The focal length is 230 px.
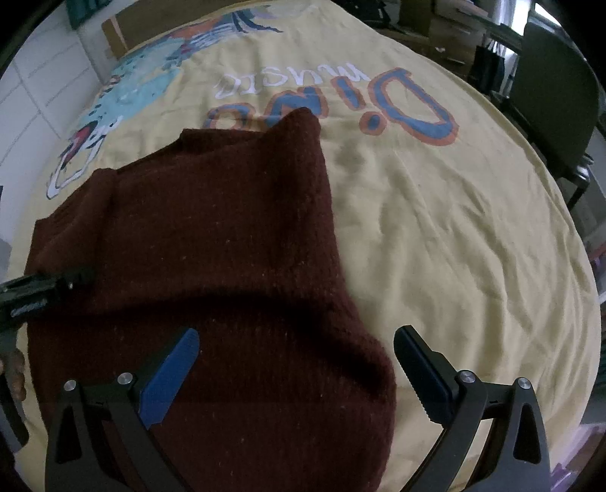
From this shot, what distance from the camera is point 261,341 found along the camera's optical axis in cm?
14.7

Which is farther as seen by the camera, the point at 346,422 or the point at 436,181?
the point at 436,181

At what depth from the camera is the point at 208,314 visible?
158 millimetres

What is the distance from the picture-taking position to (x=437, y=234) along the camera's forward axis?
17.1 centimetres

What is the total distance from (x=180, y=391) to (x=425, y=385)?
0.160 meters

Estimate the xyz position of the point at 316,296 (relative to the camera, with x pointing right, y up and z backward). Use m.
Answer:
(0.011, -0.023, -0.143)

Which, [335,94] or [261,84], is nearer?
[335,94]

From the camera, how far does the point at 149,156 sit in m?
0.243

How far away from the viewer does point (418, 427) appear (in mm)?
119

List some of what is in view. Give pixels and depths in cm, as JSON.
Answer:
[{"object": "dark red knit sweater", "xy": [212, 265], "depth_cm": 16.4}, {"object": "yellow dinosaur-print bedspread", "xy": [454, 211], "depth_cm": 17.7}]

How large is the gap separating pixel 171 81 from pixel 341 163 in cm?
55.1

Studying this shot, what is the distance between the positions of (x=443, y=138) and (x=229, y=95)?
31.7 centimetres

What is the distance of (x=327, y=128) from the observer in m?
0.231

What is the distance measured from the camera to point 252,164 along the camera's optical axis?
0.195 m

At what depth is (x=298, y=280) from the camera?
147 millimetres

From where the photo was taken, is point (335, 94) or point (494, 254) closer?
point (494, 254)

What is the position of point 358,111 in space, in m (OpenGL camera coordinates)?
(0.073, 0.180, -0.239)

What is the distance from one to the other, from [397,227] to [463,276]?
0.230ft
